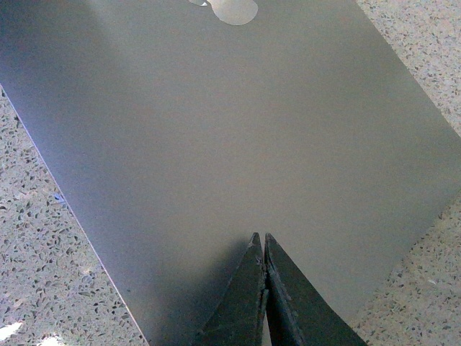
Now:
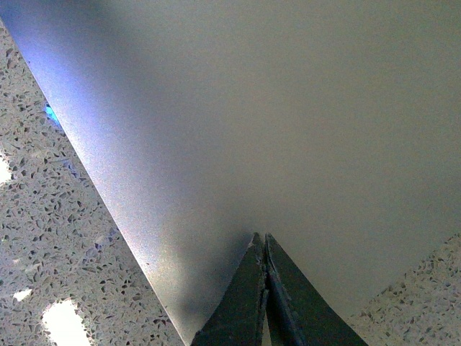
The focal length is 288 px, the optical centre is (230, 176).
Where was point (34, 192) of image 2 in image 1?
[38, 229]
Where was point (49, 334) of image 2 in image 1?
out of view
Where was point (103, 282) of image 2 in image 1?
[96, 304]
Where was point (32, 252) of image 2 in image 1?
[35, 281]
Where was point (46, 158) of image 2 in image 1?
[48, 201]
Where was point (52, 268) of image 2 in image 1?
[53, 294]
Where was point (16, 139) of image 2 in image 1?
[23, 186]
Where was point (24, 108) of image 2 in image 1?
[29, 160]
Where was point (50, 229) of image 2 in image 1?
[51, 261]
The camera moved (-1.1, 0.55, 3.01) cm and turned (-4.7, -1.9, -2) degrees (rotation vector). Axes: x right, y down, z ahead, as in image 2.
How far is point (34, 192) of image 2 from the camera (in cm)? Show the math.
In image 1: (38, 229)
Lens distortion: small
Without the rotation = (38, 229) rotated by (4.7, 1.9, 2) degrees = (52, 198)
Parallax in x = 52 − 34 = 18 px
Pixels from centre = 52 − 230 = -178 px
Depth = (focal length × move right − pixels from centre × move ahead) / parallax = (288 × (-1.1) − (-178) × 3.01) / 18 = (-316.8 − (-535.78)) / 18 = 218.98 / 18 = 12.2 cm
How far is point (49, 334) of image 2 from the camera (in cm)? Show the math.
In image 1: out of view, so can't triangulate
Estimated depth ≈ 11.9 cm
